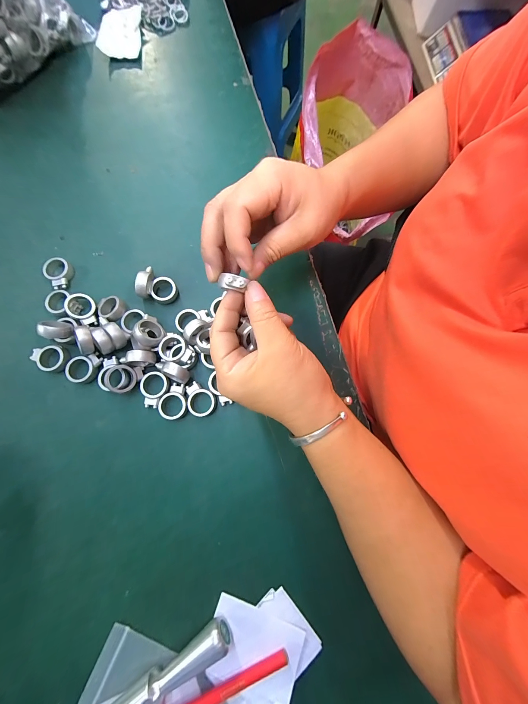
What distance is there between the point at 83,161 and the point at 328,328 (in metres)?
0.344

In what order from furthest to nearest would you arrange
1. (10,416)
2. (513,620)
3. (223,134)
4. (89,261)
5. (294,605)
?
(223,134), (89,261), (10,416), (294,605), (513,620)

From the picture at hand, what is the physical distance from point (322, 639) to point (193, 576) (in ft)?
0.386

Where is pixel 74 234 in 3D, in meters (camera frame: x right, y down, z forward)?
(-0.211, -0.131, 0.284)

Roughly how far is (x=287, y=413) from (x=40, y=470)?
23.9cm

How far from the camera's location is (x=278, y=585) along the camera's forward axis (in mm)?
218

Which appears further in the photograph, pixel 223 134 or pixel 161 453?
pixel 223 134

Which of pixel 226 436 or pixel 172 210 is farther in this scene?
pixel 172 210

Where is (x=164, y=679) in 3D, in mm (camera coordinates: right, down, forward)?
(-74, 244, 190)

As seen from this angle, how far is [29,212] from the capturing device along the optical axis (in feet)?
0.947

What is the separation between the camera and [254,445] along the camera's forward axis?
243 mm

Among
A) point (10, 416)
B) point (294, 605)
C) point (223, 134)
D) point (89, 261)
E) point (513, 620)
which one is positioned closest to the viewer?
point (513, 620)

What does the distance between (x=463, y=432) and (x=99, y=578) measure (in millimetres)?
299

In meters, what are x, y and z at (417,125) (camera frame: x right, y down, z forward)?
(0.140, -0.206, 0.232)

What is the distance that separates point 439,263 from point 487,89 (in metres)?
0.130

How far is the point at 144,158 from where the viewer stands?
0.995 feet

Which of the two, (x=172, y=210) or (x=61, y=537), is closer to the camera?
(x=61, y=537)

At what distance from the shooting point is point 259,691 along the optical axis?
0.647 feet

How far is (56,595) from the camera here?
0.702ft

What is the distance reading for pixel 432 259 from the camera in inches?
7.54

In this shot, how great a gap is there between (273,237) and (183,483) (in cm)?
22.6

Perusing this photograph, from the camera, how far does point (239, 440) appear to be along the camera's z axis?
24.4cm

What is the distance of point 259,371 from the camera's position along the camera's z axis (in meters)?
0.169
